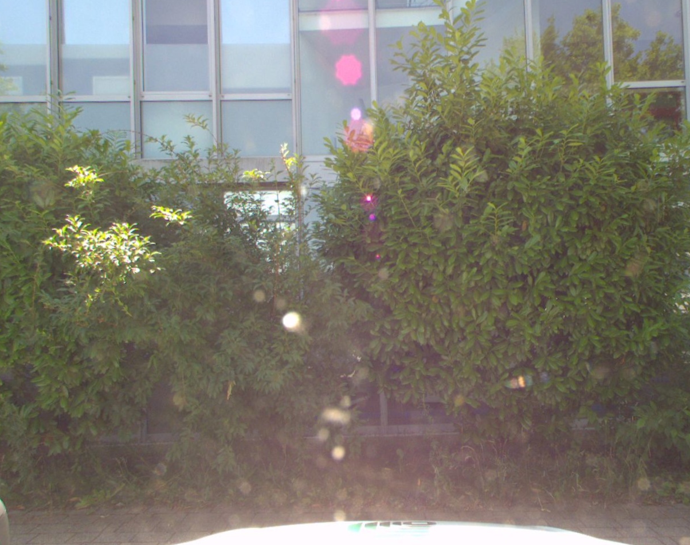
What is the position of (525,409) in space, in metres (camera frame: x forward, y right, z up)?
(4.69, 1.58, -1.18)

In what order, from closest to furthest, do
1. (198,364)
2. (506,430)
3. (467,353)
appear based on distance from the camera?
(198,364) < (467,353) < (506,430)

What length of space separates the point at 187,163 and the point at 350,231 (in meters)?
1.51

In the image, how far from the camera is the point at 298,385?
4182 millimetres

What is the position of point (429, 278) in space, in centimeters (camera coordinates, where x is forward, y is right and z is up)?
(436, 68, -5)

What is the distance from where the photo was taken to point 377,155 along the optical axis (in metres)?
4.33

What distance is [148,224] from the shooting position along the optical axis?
16.3 ft

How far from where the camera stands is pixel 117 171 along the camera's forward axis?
508 centimetres

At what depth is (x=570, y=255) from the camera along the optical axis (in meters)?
4.14

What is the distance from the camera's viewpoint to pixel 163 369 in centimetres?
460

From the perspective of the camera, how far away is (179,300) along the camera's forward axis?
4145 millimetres

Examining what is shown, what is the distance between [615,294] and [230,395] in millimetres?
3085

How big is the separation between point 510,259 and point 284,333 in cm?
181

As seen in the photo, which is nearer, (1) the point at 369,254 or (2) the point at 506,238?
(2) the point at 506,238

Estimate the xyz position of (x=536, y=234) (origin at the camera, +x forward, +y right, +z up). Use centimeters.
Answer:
(410, 144, 28)

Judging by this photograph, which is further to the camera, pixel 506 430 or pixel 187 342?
pixel 506 430

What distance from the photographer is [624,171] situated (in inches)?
173

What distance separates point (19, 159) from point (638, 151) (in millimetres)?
4997

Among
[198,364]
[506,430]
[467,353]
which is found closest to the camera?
[198,364]

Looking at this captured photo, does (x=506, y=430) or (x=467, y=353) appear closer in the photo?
(x=467, y=353)

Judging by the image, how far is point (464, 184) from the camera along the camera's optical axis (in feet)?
13.5

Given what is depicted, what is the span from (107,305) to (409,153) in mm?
2444

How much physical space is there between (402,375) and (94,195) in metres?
2.73
